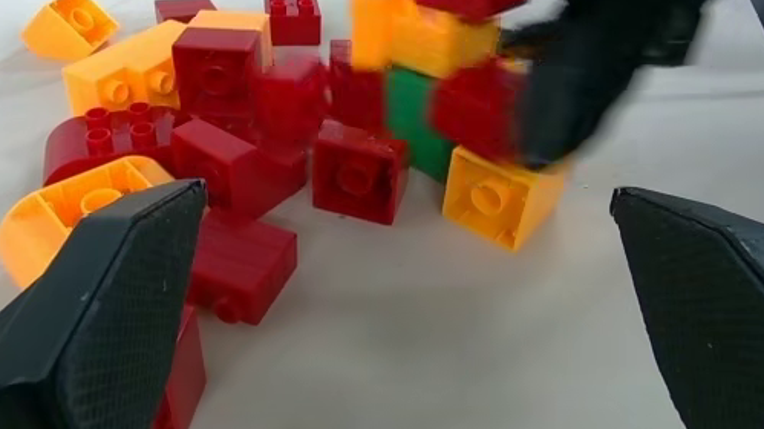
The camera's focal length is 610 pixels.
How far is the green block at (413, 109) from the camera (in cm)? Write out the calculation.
Real size ≈ 4.1 cm
Opposite edges: (402, 70), (431, 175)
Size in the image = √((431 − 402)² + (175 − 70)²) = 109 px
Distance from the camera = focal length × real size ÷ size in the image = 610 × 4.1 ÷ 109 = 22.9 cm
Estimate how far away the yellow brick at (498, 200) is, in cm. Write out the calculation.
Real size ≈ 3.6 cm
Opposite edges: (445, 191), (551, 210)
Size in the image = √((551 − 445)² + (210 − 191)²) = 108 px
Distance from the camera = focal length × real size ÷ size in the image = 610 × 3.6 ÷ 108 = 20.3 cm
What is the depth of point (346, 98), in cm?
24.1
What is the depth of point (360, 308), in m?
0.179
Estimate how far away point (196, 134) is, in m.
0.193
